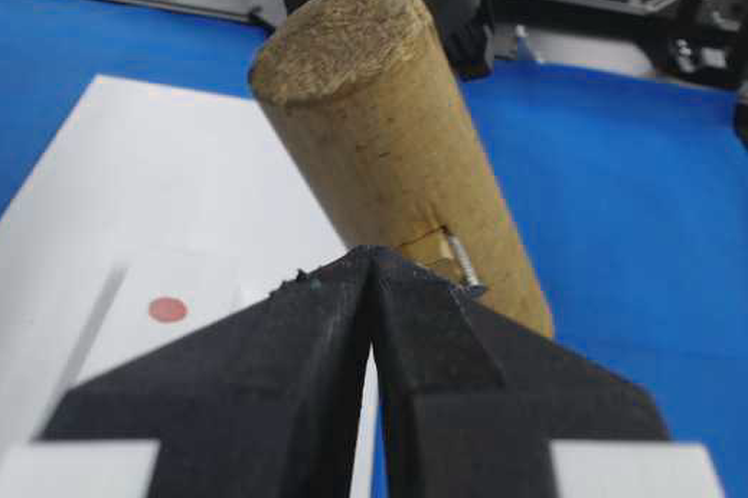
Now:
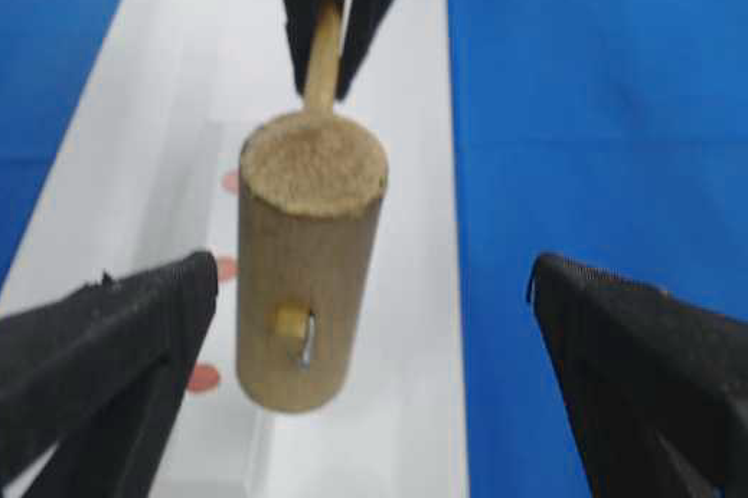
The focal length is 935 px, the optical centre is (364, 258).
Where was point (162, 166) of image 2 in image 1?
[88, 279]
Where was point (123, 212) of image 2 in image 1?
[39, 319]
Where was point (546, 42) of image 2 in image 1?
hidden
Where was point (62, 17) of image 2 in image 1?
[11, 113]
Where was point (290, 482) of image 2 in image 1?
out of view
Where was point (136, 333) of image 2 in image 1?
on the gripper
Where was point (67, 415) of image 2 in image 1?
on the gripper
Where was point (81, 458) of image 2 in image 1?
on the gripper
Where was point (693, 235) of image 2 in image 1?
hidden
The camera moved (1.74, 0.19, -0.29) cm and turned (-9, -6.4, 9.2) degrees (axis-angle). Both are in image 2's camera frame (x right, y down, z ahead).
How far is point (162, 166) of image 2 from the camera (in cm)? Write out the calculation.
Same point in image 1: (88, 279)
Lens distortion: small
Corrected for the turn = (88, 279) rotated by (9, 6.4, -9.2) degrees = (192, 168)
Shift in x = 192 − 162 = 30 px
Pixels from centre = 192 − 364 = -172 px
Depth = (focal length × move right − pixels from centre × move ahead) / shift = (935 × 1.74 − (-172) × (-0.29)) / 30 = (1626.9 − 49.88) / 30 = 1577.02 / 30 = 52.6 cm
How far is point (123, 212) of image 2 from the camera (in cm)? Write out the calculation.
Same point in image 1: (39, 319)
Lens distortion: small
Corrected for the turn = (39, 319) rotated by (9, 6.4, -9.2) degrees = (154, 214)
Shift in x = 154 − 123 = 31 px
Pixels from centre = 154 − 364 = -210 px
Depth = (focal length × move right − pixels from centre × move ahead) / shift = (935 × 1.74 − (-210) × (-0.29)) / 31 = (1626.9 − 60.9) / 31 = 1566 / 31 = 50.5 cm
